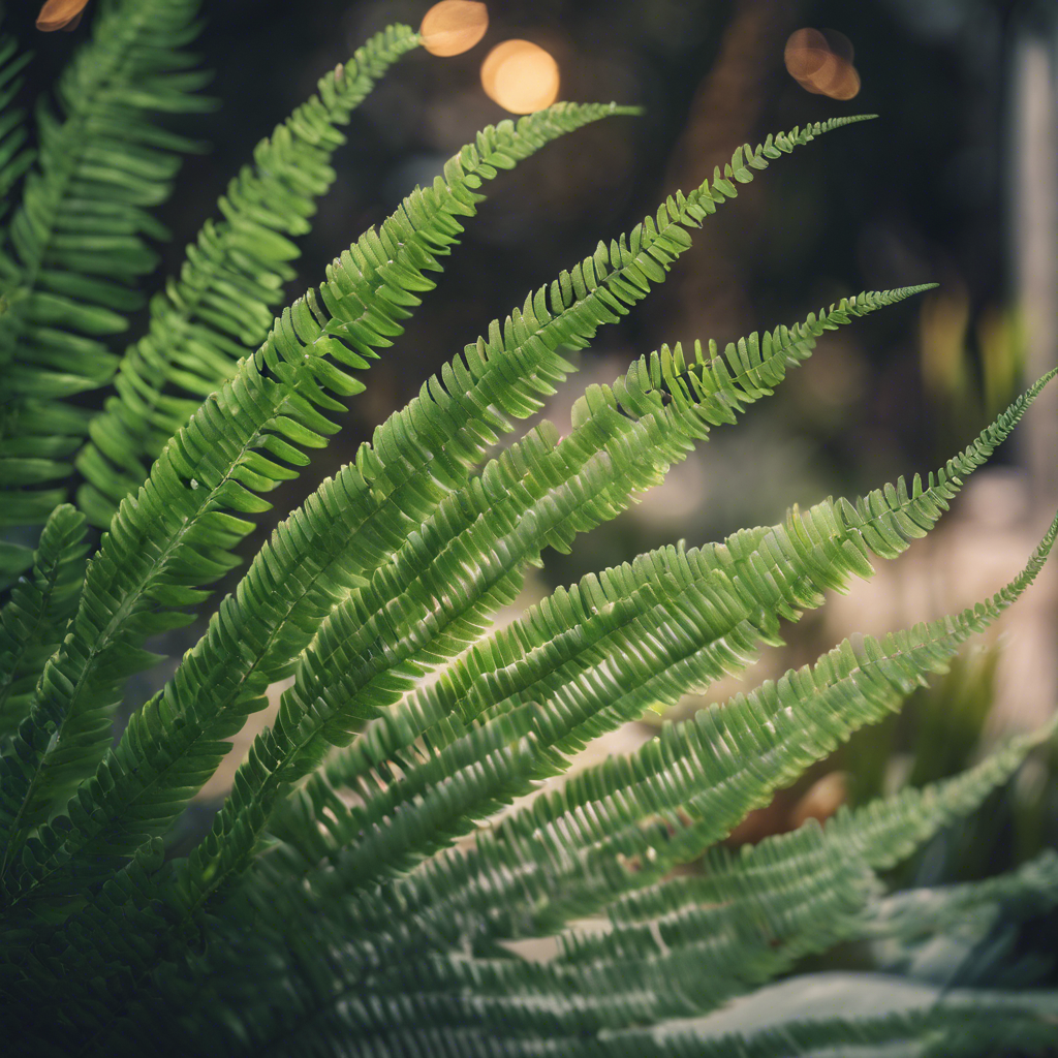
The estimated depth of the fern frond at (x=614, y=646) from the camera is 51.7 cm.
Point (x=384, y=759) sits 52.1 cm from the camera.
The segment joining point (x=277, y=651) and the fern frond at (x=614, y=646) has a length of 15.7 cm.
